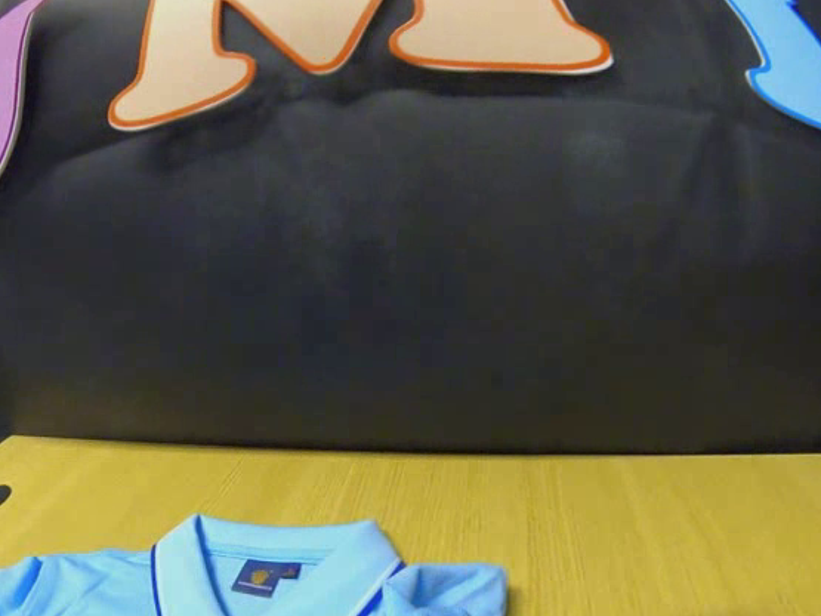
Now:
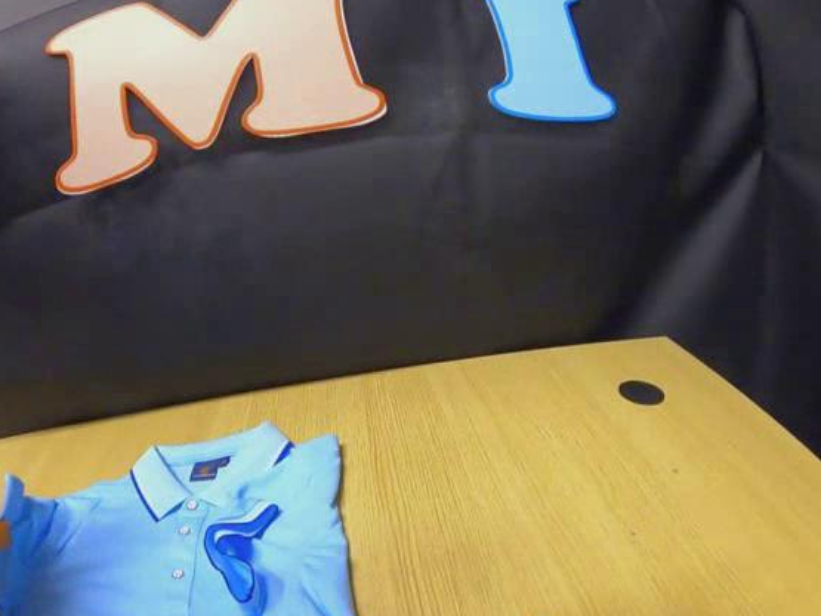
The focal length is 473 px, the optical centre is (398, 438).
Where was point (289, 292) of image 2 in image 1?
[441, 314]
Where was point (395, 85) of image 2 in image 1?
[618, 35]
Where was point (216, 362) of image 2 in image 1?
[314, 401]
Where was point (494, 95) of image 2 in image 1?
[754, 79]
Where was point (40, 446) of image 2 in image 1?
[73, 462]
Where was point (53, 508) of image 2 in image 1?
[37, 569]
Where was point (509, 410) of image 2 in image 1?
[736, 557]
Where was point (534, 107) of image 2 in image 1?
[804, 108]
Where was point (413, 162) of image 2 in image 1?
[651, 140]
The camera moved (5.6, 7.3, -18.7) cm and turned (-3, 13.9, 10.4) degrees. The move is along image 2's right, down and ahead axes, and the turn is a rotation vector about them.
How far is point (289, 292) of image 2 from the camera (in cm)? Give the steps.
Same point in image 1: (441, 314)
Lens distortion: too large to triangulate
Depth by eye ~ 50.2 cm
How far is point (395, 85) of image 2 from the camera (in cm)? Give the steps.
Same point in image 1: (618, 35)
Lens distortion: too large to triangulate
Depth by eye ~ 36.6 cm
